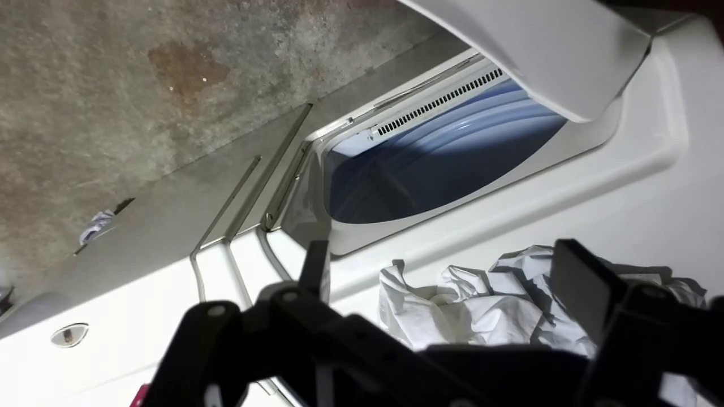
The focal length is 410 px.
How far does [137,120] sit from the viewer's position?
1.41 meters

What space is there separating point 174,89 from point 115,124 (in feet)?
0.88

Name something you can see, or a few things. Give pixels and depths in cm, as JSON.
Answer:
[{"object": "white fabric", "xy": [500, 319], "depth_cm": 48.5}]

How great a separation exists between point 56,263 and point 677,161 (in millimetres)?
2116

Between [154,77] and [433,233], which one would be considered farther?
[154,77]

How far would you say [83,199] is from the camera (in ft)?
5.19

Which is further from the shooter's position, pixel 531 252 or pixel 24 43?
pixel 24 43

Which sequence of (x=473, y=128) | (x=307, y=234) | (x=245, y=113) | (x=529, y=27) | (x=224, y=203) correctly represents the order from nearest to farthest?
(x=529, y=27) < (x=307, y=234) < (x=224, y=203) < (x=473, y=128) < (x=245, y=113)

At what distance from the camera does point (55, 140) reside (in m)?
1.46

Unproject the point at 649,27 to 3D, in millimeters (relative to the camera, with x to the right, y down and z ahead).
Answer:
(326, -205, 476)

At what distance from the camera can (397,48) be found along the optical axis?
1236 mm

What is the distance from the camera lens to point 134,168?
4.921 feet

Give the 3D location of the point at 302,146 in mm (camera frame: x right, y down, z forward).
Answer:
(-139, -135, 937)

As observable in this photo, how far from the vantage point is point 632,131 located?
1.636ft

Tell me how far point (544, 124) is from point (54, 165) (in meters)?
1.65

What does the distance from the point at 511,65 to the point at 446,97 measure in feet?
1.53

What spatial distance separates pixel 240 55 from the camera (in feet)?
4.17

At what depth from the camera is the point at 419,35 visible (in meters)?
1.22
